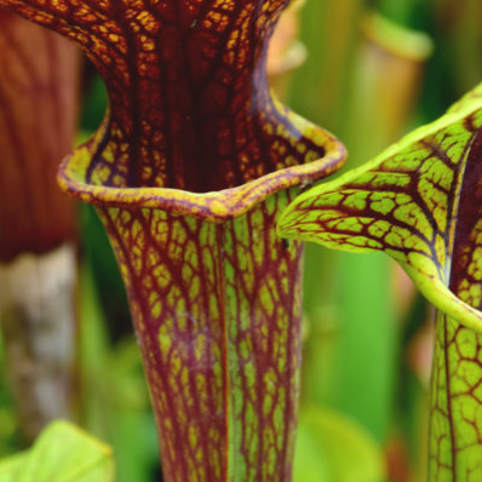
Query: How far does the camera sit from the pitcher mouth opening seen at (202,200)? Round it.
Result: About 0.26 metres
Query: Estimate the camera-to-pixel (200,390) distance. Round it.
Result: About 0.28 metres
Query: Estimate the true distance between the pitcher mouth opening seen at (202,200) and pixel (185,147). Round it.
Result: About 0.04 metres
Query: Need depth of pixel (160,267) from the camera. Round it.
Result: About 0.28 metres
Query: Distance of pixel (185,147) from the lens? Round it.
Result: About 0.30 metres
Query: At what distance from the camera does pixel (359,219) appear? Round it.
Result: About 0.26 metres
